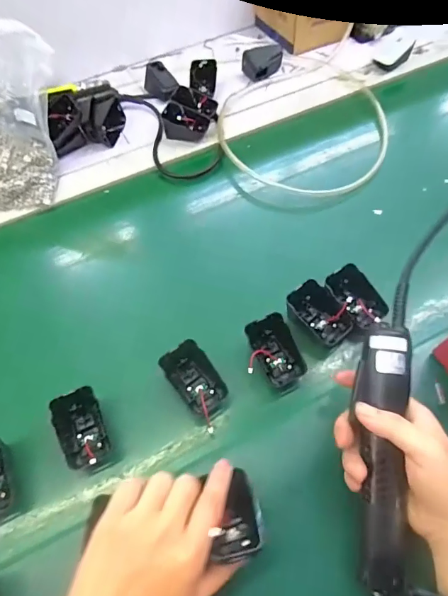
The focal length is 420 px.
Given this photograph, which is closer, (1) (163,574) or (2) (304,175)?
(1) (163,574)

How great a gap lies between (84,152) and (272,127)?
290 mm

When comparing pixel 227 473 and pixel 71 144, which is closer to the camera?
pixel 227 473

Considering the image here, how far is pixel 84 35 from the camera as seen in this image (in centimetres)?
92.5

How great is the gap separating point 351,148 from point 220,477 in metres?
0.50

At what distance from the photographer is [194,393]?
42.2 centimetres

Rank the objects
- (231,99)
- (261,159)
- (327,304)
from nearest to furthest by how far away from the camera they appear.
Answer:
(327,304) < (261,159) < (231,99)

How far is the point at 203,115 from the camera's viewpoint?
639mm

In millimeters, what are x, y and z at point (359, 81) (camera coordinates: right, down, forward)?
(223, -357, 692)

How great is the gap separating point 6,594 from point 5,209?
17.92 inches

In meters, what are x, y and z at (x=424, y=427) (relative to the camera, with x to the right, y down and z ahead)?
(0.159, 0.102, 0.333)

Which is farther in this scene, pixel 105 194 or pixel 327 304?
pixel 105 194

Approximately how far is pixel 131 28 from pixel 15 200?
634 mm

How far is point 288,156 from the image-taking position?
62.1 centimetres

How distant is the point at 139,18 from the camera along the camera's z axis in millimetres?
983

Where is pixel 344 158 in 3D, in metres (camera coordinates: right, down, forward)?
(0.175, -0.203, 0.615)

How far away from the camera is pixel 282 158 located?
61.6cm

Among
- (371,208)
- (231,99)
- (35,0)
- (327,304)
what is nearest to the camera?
(327,304)

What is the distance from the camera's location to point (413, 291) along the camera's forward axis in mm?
665

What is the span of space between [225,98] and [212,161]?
14.2 cm

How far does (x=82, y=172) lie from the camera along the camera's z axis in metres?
0.61

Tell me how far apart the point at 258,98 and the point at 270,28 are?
0.21 meters

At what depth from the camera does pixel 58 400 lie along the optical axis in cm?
39.6
